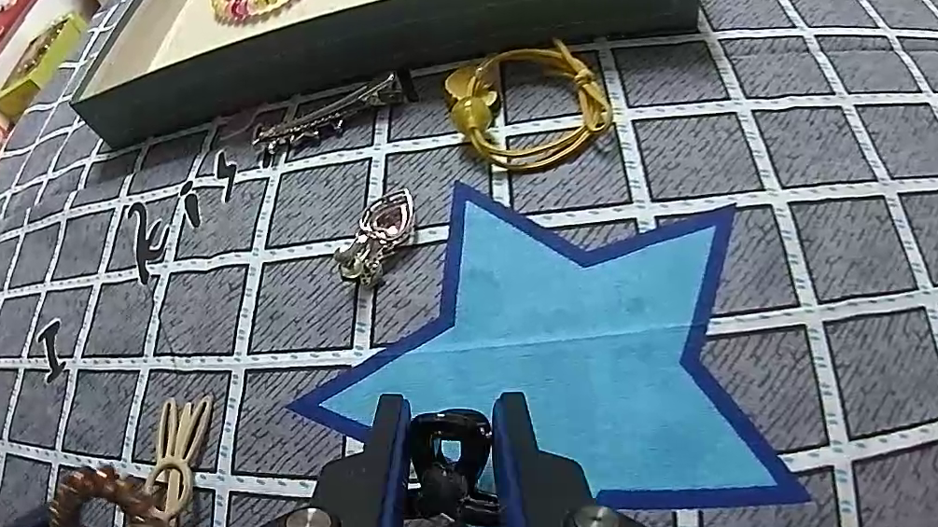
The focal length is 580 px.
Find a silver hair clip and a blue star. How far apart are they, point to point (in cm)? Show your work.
Silver hair clip: pixel (386, 224), depth ≈ 18.3 cm
Blue star: pixel (599, 338), depth ≈ 14.9 cm
Difference in the image plane ≈ 6.8 cm
Depth difference = 18.3 - 14.9 = 3.4 cm
Distance = √(difference in the image plane² + depth difference²) = √(6.8² + 3.4²) = 7.6 cm
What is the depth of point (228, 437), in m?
0.163
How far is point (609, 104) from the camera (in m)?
0.181
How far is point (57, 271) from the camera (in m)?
0.228
